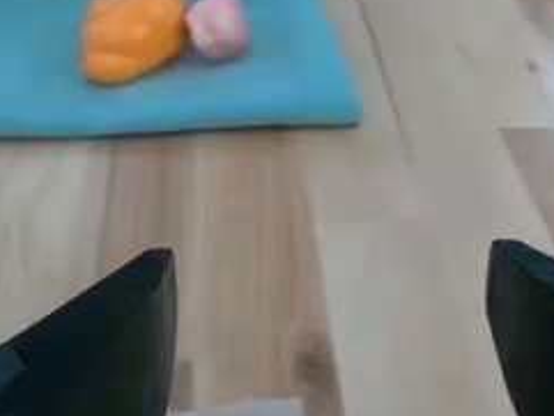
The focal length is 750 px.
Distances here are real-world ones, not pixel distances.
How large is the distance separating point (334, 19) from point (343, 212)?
146 millimetres

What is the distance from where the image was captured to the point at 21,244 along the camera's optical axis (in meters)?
0.26

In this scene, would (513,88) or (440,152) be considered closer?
(440,152)

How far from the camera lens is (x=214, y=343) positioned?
0.24 m

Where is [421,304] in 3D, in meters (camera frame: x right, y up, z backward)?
(0.049, -0.032, -0.257)

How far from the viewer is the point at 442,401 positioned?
231mm

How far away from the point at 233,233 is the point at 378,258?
5.3cm

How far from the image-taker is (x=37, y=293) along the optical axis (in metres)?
0.25

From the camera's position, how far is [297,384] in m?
0.23

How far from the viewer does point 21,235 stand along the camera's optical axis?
0.876 feet

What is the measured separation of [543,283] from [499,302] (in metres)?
0.01

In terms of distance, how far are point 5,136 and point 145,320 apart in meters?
0.24

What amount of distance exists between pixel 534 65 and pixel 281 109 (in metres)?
0.14

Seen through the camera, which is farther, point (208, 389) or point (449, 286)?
point (449, 286)

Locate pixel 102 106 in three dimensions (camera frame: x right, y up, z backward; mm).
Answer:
(-73, 43, -309)

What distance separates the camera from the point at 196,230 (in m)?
0.27

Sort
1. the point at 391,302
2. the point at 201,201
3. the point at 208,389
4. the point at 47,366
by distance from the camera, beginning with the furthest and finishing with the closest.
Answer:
1. the point at 201,201
2. the point at 391,302
3. the point at 208,389
4. the point at 47,366

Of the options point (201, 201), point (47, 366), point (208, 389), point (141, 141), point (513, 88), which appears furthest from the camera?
point (513, 88)

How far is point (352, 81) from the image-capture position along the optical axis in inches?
13.75

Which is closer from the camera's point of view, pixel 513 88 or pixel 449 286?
pixel 449 286

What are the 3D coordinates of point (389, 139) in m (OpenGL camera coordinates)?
(0.048, 0.030, -0.321)

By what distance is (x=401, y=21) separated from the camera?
0.39 meters

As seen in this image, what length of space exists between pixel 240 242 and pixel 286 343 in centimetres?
4.6
